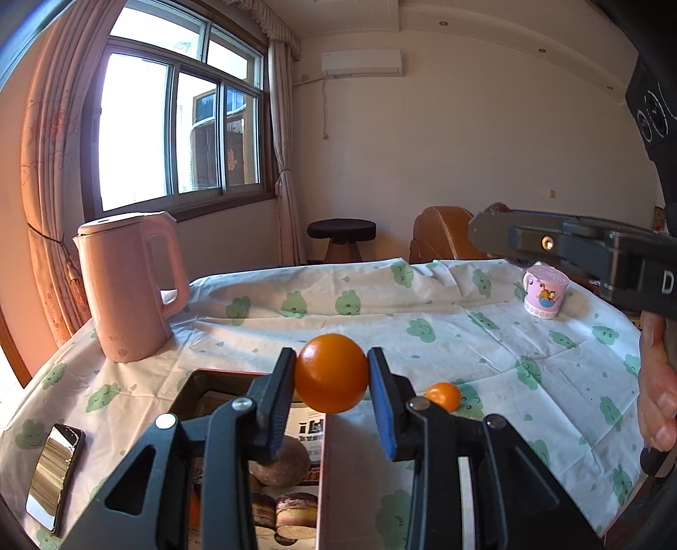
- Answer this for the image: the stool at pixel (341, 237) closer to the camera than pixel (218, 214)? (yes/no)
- No
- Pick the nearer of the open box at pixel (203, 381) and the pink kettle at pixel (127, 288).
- The open box
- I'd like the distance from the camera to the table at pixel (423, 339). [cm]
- 37.1 cm
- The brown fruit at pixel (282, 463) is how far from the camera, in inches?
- 6.2 in
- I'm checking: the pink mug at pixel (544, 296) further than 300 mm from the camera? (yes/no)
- Yes
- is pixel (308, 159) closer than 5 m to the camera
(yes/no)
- Yes
